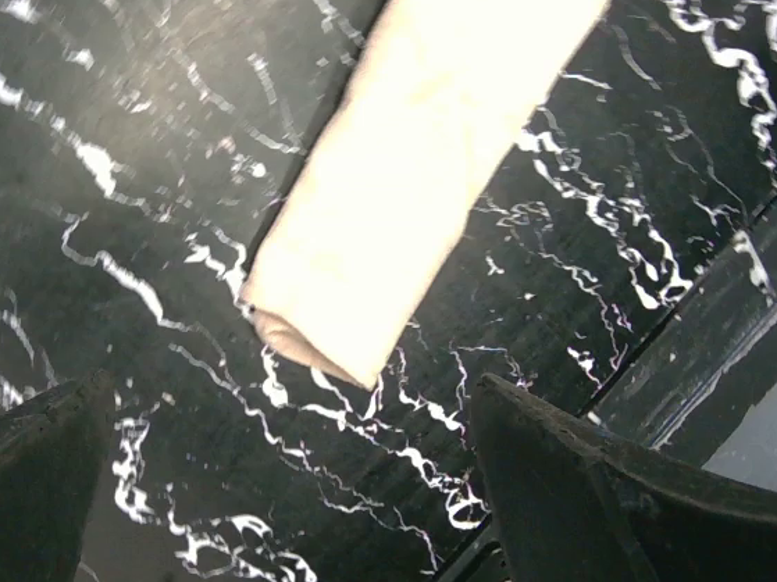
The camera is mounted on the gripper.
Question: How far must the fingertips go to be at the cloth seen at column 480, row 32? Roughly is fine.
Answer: My estimate: 10 inches.

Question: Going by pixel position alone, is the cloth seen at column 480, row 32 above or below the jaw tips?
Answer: The cloth seen at column 480, row 32 appears above the jaw tips in the photo.

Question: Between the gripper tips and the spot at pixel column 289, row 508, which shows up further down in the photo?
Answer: In the photo, the spot at pixel column 289, row 508 appears further down.

